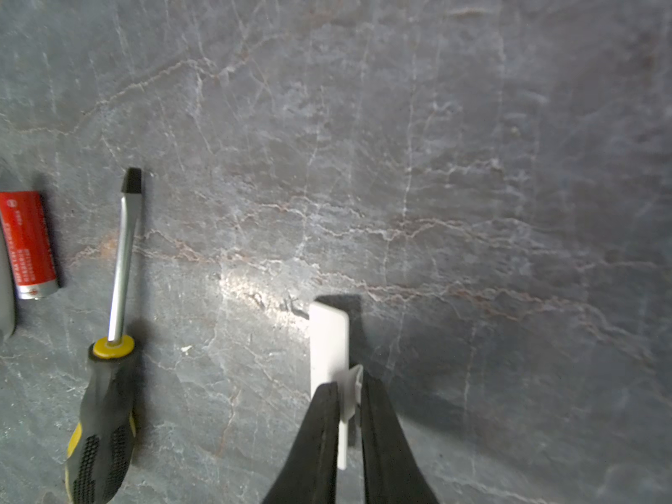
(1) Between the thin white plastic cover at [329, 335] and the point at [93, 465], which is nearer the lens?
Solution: The thin white plastic cover at [329, 335].
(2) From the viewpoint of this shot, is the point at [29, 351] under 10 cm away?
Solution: No.
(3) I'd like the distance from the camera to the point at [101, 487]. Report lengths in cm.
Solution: About 14.0 cm.
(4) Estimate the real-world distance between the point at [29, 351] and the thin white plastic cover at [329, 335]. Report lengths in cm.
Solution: About 19.8 cm.
